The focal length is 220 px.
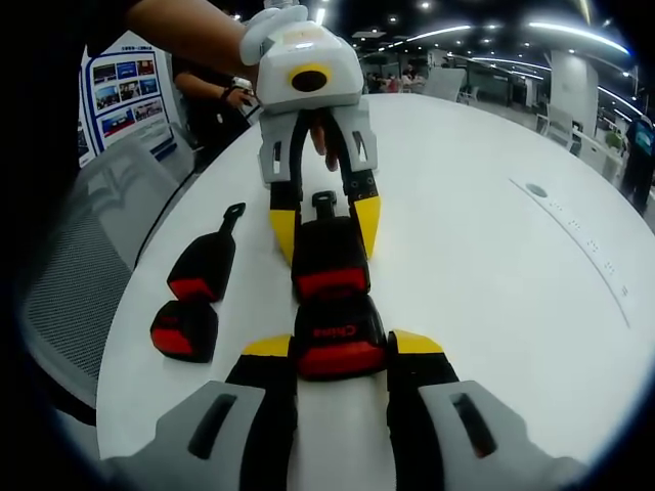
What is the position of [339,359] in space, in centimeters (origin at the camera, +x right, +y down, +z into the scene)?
(0.2, 5.9, 9.7)

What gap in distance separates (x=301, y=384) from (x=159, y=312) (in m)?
0.120

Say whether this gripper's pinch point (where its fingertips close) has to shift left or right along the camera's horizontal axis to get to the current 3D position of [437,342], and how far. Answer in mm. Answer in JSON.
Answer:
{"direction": "right", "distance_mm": 60}

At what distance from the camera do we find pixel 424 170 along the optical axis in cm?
28.1

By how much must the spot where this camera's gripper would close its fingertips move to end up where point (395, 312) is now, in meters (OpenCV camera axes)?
(0.037, -0.015, 0.009)

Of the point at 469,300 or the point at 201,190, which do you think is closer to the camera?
the point at 469,300

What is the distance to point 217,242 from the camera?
0.181 meters

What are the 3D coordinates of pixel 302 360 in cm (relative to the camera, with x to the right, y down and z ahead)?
(-1.7, 6.1, 9.9)

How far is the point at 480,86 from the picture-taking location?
10.590 ft

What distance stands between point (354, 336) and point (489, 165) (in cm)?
36.1

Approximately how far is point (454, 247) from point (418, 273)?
1.86 inches

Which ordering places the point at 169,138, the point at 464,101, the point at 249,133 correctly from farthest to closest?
the point at 464,101, the point at 169,138, the point at 249,133

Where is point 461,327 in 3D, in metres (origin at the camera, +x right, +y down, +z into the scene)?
(0.083, 0.056, 0.116)

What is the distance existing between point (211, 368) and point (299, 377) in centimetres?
6.6

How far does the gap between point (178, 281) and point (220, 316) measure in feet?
0.152

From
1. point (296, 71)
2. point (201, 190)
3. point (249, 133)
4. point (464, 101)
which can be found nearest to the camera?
point (296, 71)

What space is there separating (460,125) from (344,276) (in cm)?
63.6

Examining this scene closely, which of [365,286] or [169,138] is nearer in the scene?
[365,286]

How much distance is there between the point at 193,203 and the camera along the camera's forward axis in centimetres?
32.4

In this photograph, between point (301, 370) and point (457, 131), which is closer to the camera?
point (301, 370)

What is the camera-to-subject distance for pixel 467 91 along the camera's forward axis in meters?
3.378

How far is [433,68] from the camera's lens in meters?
1.174

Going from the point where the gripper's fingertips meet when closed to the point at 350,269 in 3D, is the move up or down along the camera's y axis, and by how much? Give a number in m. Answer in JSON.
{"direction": "up", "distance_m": 0.045}

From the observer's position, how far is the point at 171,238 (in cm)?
24.9

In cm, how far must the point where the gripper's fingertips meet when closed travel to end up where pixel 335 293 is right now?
3.1

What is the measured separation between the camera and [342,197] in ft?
0.816

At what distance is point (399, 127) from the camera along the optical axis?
0.482 m
